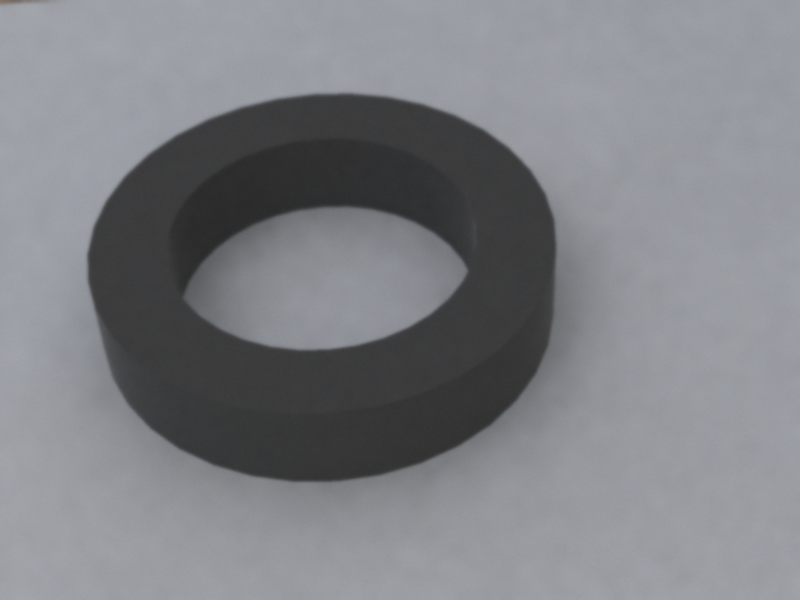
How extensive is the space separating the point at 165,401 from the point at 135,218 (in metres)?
0.06

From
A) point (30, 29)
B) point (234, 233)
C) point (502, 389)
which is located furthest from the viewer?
point (30, 29)

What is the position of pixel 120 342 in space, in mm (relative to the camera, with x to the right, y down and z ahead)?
(-64, 10, 368)

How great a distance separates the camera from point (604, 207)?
0.43 metres

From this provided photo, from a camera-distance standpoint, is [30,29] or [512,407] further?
[30,29]

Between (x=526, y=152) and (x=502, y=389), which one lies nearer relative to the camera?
(x=502, y=389)

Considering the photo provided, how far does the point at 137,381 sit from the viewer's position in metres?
0.37

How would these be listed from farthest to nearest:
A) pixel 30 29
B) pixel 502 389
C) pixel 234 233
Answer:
1. pixel 30 29
2. pixel 234 233
3. pixel 502 389

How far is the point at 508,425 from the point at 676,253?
0.07 meters

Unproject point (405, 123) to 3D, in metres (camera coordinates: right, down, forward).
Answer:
(0.001, -0.047, 0.421)

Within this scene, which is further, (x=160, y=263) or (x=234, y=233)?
(x=234, y=233)

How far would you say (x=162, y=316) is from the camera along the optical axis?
1.226ft

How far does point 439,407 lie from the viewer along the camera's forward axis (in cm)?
36.0

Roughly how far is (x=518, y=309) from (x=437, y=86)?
0.12m

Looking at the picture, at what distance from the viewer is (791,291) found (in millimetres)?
406

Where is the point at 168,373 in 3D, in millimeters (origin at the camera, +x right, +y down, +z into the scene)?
(-52, 17, 361)

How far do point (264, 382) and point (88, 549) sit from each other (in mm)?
54

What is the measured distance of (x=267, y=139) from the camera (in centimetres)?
41.9

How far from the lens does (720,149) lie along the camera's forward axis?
1.465 feet

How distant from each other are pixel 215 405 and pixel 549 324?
8.7 cm

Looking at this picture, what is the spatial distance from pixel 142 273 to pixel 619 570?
5.23 inches

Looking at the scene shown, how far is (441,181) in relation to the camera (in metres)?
0.41

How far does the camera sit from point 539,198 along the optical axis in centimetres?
39.8
